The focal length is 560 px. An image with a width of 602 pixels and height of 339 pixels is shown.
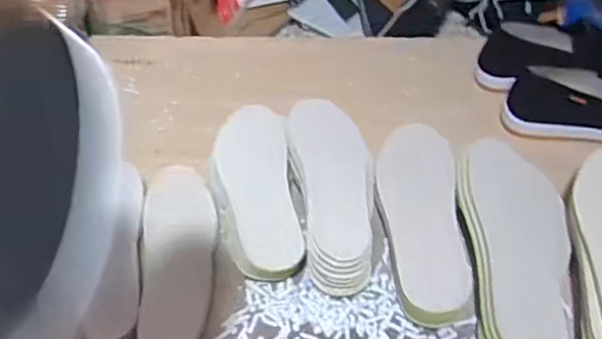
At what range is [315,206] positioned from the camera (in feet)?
1.99

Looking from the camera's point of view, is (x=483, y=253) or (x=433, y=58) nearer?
(x=483, y=253)

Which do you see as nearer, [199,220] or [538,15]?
[199,220]

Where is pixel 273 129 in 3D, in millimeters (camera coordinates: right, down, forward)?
(-35, -48, 713)

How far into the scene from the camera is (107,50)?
930 millimetres

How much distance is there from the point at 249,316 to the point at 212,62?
0.46 metres

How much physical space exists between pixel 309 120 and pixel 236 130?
0.324 ft

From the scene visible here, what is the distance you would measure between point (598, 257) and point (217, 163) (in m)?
0.43

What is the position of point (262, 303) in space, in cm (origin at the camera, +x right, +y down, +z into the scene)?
(-4.1, 14.3, 58.9)

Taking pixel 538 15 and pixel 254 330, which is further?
pixel 538 15

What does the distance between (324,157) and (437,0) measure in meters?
0.41

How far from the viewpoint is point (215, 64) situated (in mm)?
889

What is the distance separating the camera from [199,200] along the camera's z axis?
0.68m

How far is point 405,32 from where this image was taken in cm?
96.2

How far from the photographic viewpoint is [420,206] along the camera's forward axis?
2.068 ft

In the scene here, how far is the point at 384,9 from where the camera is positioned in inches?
37.61

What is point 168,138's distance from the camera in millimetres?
774

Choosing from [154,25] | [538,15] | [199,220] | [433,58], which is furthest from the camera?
[154,25]

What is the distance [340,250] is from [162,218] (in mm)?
231

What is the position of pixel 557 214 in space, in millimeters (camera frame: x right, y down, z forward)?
(285, 52, 636)

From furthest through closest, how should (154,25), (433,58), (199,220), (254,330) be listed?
1. (154,25)
2. (433,58)
3. (199,220)
4. (254,330)

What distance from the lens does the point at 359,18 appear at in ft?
3.23

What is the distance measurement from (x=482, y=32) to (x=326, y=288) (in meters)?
0.59
